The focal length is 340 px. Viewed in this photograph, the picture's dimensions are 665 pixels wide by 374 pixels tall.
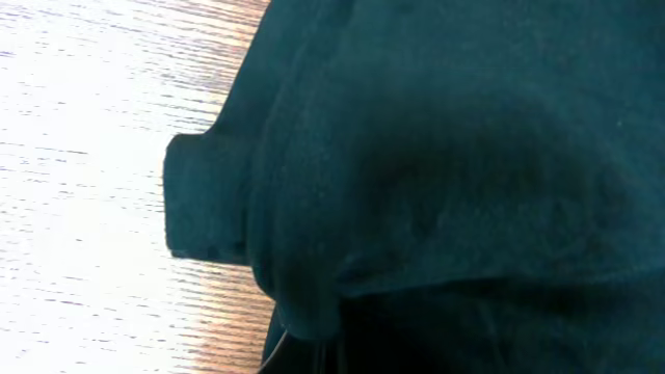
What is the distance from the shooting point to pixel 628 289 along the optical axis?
116 millimetres

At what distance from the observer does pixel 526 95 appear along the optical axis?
0.352 feet

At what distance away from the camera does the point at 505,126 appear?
10.7 cm

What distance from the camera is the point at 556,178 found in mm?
110

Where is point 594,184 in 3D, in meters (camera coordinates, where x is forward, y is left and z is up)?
(0.112, -0.088, 0.001)

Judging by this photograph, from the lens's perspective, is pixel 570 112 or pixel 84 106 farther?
pixel 570 112

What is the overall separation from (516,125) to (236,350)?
4.35 inches

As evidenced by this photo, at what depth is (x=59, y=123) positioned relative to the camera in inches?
3.48

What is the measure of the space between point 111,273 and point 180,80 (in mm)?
56

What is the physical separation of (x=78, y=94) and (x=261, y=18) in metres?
0.05

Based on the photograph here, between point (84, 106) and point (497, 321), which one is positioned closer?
point (84, 106)

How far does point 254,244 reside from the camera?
0.09m

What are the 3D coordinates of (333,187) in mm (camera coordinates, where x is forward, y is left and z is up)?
(100, 0, 0)

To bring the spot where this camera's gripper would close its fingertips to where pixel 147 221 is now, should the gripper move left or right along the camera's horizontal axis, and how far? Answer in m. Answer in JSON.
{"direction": "left", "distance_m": 0.051}

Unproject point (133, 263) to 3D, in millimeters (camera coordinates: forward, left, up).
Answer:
(92, 55, -21)

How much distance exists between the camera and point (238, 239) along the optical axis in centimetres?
9.4

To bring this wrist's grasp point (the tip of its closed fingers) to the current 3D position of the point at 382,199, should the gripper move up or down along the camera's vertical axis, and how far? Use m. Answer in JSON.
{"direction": "up", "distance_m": 0.030}

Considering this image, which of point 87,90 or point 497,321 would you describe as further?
point 497,321

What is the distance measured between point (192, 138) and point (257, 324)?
0.06m

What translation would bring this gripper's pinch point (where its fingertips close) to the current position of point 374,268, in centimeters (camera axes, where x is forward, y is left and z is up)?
(0.5, -1.3, 1.0)

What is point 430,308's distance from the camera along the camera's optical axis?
10.6 centimetres

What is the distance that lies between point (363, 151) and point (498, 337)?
76 mm

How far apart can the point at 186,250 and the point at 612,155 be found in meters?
0.14

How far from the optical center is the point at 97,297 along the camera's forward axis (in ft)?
0.30

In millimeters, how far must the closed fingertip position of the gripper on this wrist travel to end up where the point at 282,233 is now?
25
